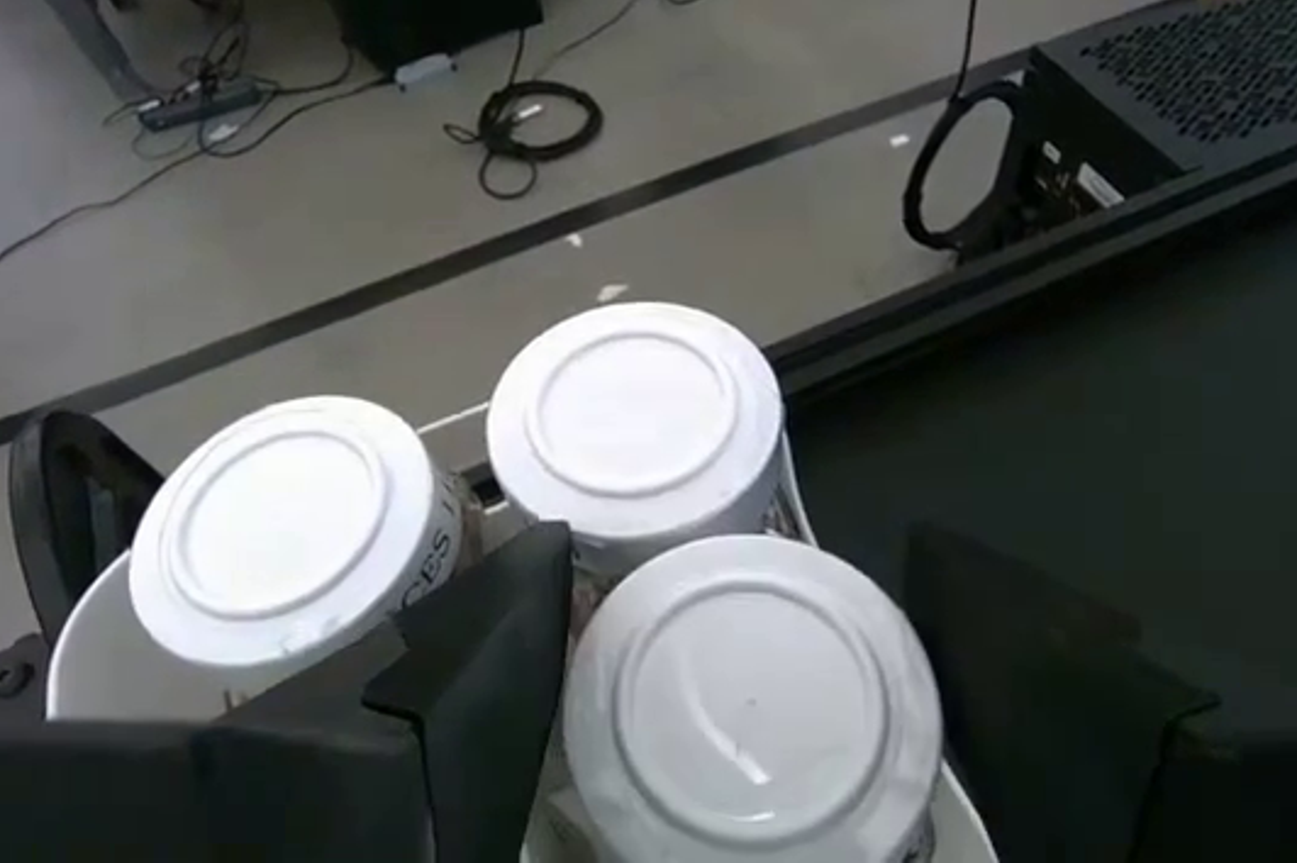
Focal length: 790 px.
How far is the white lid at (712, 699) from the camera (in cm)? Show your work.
True size ~ 4.0 cm
Edges: (566, 699), (937, 699)
Size in pixels = 937 - 566 = 371 px
Distance = focal length * true size / size in pixels = 790 * 4.0 / 371 = 8.5 cm
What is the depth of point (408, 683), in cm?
6.4
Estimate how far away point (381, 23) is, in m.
2.010
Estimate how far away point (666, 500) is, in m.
0.105
